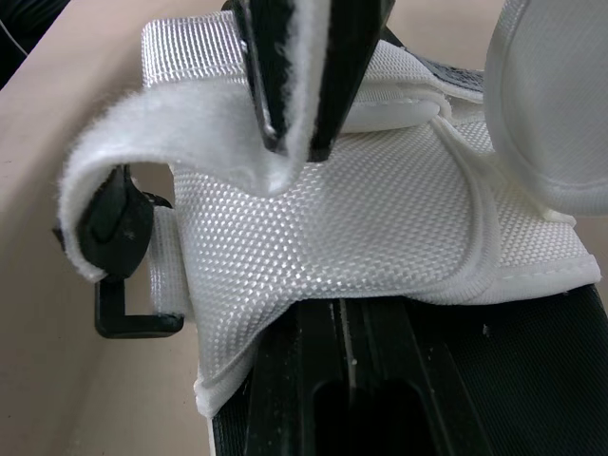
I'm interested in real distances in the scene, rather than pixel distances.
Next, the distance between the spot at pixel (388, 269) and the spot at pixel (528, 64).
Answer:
about 5 centimeters
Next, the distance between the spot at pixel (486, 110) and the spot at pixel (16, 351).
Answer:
about 14 centimeters
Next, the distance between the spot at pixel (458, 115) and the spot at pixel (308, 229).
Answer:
about 6 centimeters
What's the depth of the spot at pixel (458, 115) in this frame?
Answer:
about 9 centimeters
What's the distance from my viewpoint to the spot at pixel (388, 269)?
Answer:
about 6 centimeters
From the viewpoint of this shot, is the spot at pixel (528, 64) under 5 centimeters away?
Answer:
no
